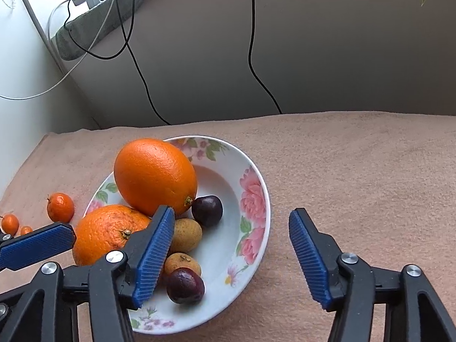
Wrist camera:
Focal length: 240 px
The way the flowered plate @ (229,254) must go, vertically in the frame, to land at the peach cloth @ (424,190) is up.
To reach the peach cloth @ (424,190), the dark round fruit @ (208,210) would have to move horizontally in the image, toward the right.
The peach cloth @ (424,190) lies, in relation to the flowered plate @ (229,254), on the right side of it in the image.
